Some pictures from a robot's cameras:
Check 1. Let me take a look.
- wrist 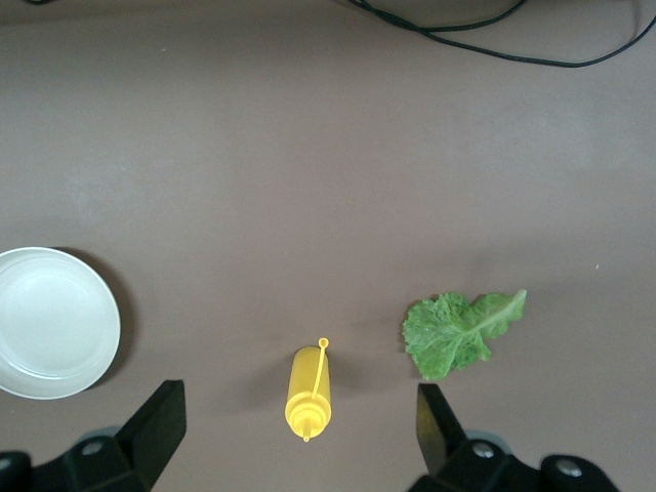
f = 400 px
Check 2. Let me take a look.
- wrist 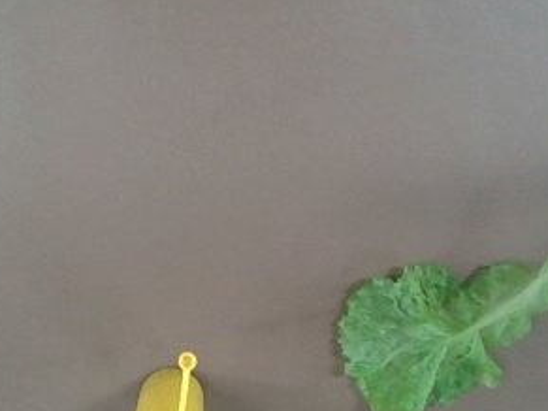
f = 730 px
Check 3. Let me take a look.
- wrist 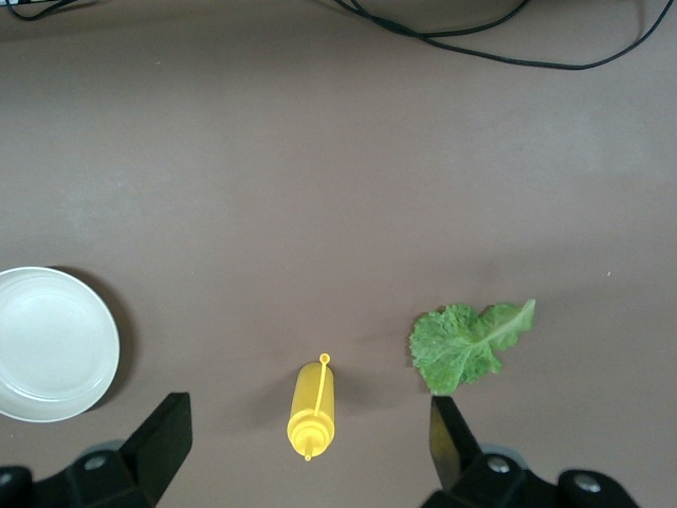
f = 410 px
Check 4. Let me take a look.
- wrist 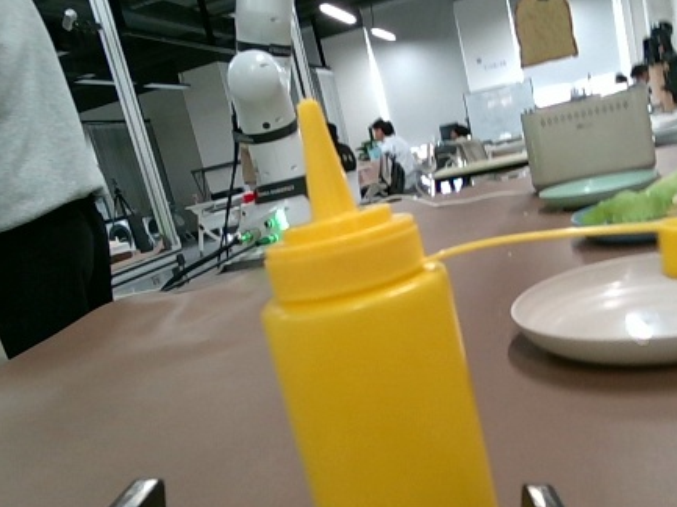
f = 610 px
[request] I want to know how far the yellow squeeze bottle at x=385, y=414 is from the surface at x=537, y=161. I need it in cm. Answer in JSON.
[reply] {"value_cm": 118.5}
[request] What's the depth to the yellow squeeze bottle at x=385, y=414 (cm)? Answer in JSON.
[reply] {"value_cm": 13.4}
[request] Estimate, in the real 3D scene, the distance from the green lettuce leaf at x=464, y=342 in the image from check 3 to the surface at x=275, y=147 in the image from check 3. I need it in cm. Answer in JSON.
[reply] {"value_cm": 34.9}
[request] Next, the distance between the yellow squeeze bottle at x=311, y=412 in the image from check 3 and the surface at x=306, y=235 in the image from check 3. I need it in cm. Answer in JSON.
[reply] {"value_cm": 21.9}
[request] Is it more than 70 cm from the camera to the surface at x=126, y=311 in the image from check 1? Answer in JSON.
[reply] {"value": false}
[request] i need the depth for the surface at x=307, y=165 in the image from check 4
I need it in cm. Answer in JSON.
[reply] {"value_cm": 14.8}
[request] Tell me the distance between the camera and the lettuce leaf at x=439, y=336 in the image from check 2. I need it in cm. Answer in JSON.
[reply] {"value_cm": 54.6}
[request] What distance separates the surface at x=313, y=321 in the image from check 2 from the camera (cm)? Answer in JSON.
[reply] {"value_cm": 55.6}
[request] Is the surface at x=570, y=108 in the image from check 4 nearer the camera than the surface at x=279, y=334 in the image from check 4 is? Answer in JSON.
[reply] {"value": false}
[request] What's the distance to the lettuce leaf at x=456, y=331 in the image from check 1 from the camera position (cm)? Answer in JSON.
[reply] {"value_cm": 52.9}
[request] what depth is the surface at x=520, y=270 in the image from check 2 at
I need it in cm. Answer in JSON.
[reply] {"value_cm": 55.7}
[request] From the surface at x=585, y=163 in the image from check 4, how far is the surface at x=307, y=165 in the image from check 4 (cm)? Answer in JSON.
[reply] {"value_cm": 117.1}
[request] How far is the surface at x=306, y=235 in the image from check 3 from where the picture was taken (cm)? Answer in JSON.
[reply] {"value_cm": 53.1}
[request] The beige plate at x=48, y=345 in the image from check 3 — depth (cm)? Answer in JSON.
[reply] {"value_cm": 52.4}
